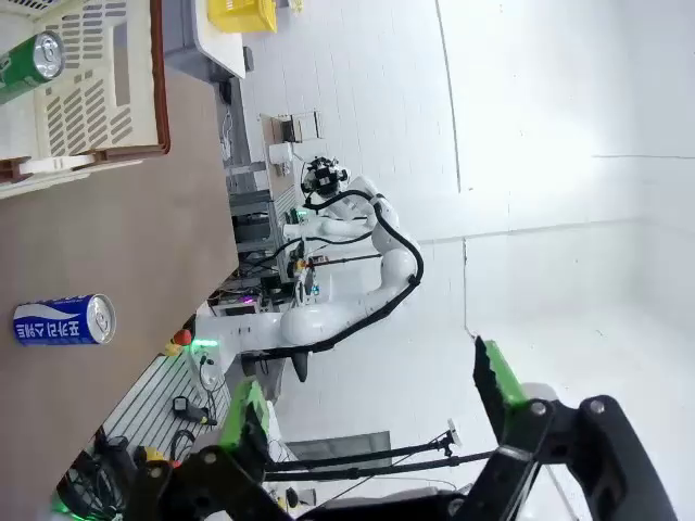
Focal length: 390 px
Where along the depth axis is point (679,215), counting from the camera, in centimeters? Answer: 250.8 cm
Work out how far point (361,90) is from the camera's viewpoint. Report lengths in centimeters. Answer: 276.1 cm
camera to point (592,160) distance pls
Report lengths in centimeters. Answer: 281.1 cm
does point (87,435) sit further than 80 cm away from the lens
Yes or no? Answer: No
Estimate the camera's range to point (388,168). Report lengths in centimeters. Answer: 295.3 cm
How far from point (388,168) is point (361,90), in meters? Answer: 0.639 m
